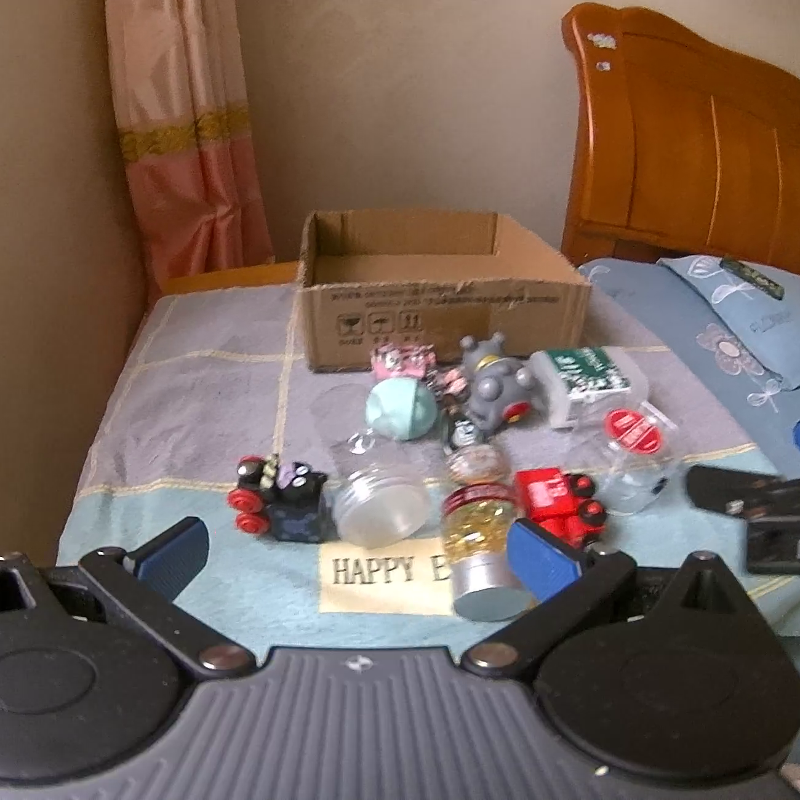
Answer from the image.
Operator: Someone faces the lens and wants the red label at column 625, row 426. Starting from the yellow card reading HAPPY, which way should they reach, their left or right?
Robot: Left.
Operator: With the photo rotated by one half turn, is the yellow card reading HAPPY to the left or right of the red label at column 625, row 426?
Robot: Right.
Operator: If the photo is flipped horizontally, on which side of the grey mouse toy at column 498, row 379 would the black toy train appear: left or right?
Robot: Right.
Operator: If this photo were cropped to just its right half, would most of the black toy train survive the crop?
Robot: No.
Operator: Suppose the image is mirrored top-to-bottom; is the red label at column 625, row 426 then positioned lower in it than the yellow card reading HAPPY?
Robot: Yes.
